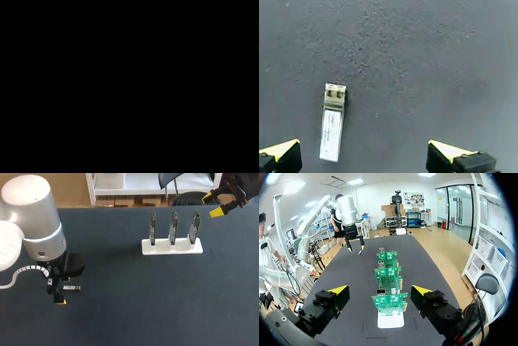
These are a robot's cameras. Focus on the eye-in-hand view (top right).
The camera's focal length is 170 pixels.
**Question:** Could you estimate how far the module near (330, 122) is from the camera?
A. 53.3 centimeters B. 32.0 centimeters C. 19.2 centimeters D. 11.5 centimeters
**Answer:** D

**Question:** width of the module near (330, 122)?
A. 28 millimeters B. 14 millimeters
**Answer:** B

